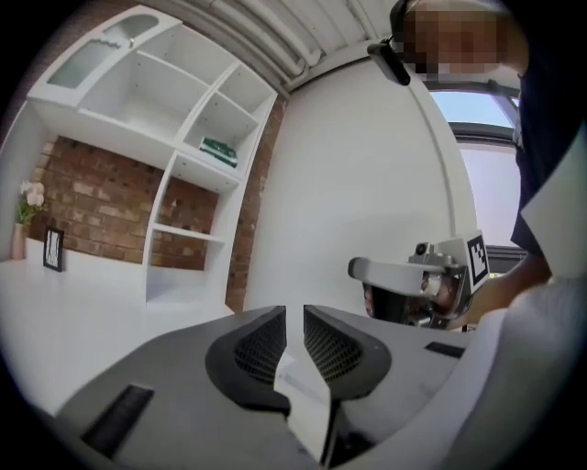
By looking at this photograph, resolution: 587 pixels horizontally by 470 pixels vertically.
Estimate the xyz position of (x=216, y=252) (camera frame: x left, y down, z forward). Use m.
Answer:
(0.340, 0.078, 0.557)

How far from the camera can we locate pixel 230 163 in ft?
1.67

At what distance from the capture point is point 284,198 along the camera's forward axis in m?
0.87

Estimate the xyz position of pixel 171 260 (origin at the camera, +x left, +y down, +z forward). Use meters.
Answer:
(0.635, 0.131, 0.573)

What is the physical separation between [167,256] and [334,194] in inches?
35.84

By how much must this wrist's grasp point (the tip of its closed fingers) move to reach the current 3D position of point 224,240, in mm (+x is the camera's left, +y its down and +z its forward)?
(282, -30, 394)

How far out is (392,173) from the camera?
1.661 ft

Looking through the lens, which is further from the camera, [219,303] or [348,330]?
[219,303]

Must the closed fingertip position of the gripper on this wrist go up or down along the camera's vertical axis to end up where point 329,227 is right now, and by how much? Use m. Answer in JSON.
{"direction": "up", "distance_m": 0.091}

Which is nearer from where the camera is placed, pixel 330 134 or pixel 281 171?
pixel 330 134

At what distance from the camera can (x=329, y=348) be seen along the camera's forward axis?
7.2 centimetres

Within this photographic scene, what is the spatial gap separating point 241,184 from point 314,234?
41.0 centimetres

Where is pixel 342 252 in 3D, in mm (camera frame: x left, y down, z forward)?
(-210, 79, 587)

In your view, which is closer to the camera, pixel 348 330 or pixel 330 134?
pixel 348 330

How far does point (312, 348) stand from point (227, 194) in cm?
69.0

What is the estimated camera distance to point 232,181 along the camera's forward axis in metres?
0.53

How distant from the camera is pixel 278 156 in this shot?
1.02 meters

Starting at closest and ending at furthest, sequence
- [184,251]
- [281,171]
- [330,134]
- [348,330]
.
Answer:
[348,330] → [184,251] → [330,134] → [281,171]

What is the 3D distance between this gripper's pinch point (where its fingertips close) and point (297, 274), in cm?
61.4

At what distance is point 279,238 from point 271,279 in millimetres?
253

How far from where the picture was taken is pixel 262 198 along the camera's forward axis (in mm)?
1015

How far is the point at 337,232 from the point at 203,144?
67.0 cm

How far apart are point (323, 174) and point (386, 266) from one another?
71.0 centimetres

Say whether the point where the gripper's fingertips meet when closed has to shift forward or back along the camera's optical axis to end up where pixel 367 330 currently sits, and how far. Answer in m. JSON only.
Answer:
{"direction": "back", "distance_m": 0.049}

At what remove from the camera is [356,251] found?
0.55 meters

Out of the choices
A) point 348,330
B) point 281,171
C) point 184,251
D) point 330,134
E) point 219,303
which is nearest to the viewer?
point 348,330

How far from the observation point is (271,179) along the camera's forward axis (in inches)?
39.28
